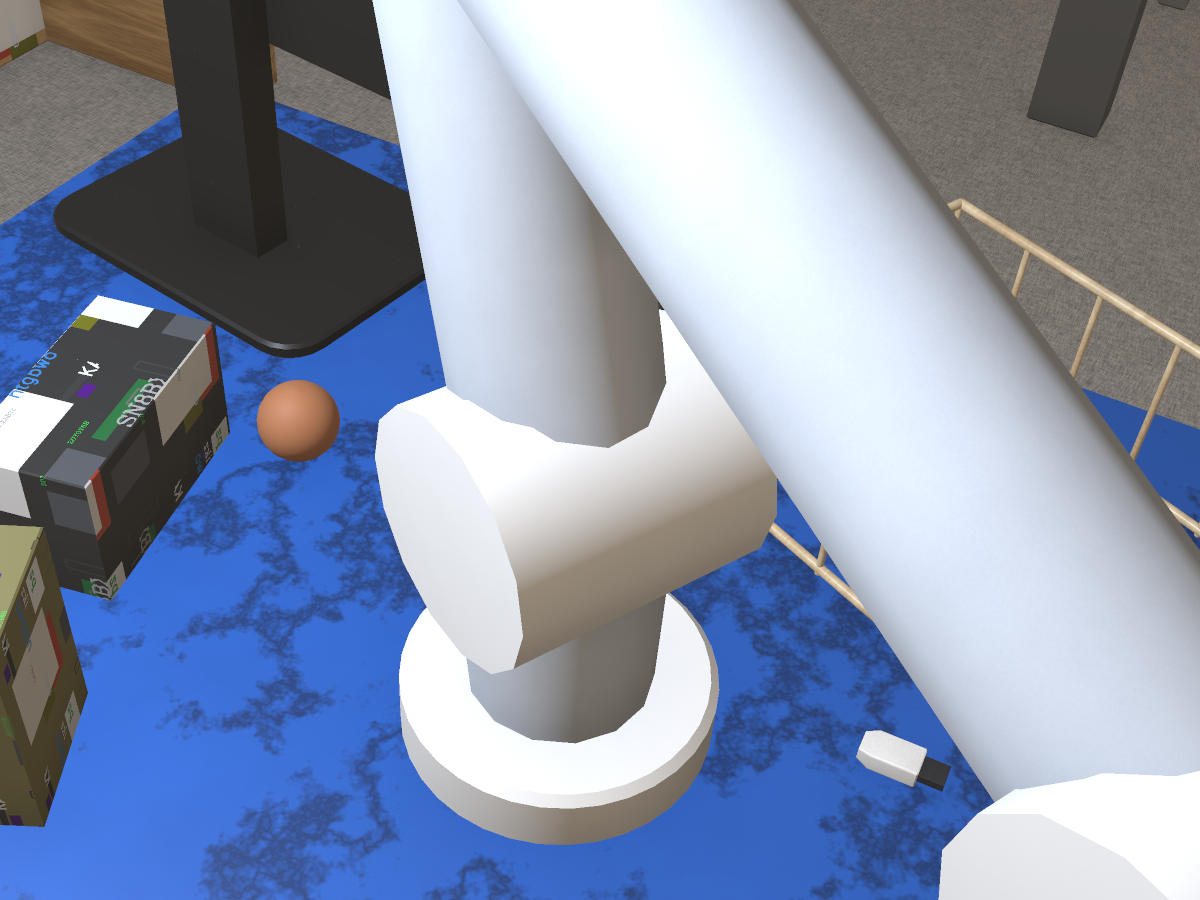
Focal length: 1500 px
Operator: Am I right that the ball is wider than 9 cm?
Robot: Nope.
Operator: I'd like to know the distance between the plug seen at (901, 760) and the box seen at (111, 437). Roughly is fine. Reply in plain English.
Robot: 39 cm or so.
